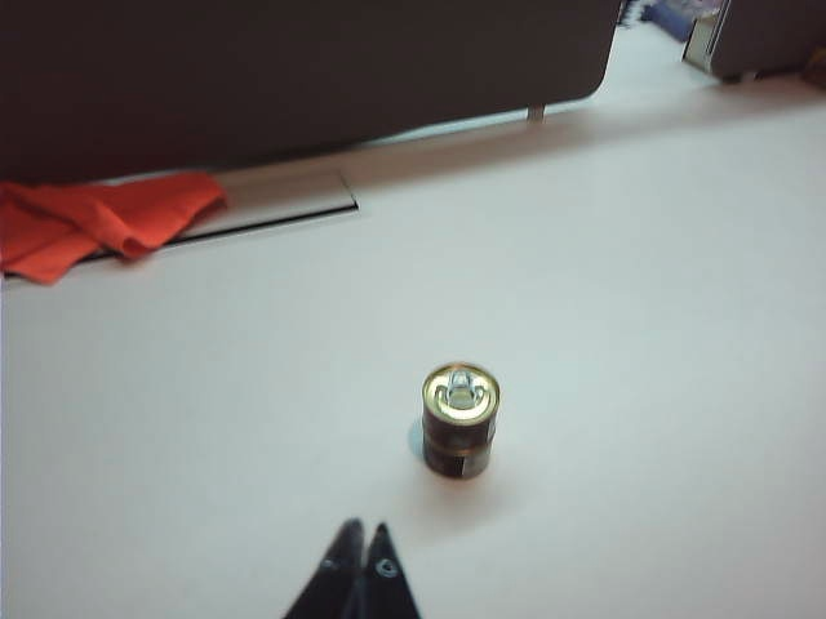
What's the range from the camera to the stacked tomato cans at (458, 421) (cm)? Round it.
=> approx. 39 cm
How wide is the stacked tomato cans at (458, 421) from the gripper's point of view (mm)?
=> approx. 51 mm
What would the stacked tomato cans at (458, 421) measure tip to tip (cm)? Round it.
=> approx. 9 cm
